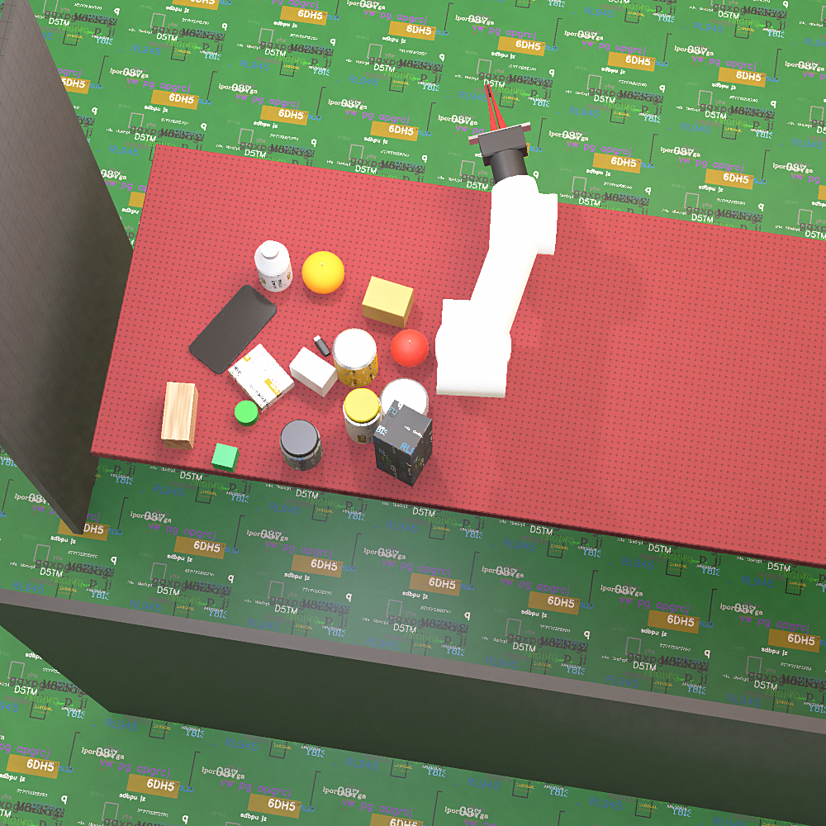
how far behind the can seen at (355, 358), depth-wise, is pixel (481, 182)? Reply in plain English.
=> 0.97m, approximately.
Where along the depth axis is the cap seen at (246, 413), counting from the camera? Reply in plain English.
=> I'd say 3.33m.
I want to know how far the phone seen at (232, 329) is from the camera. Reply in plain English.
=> Looks like 3.39m.
